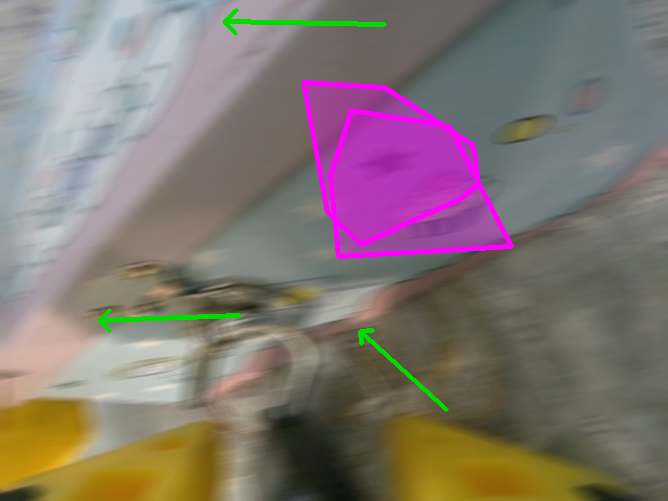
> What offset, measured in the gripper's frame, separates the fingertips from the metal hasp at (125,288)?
3.2 cm to the left; 3.5 cm up; 0.1 cm forward
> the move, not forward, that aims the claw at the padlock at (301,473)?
0.1 cm to the left; 1.0 cm down
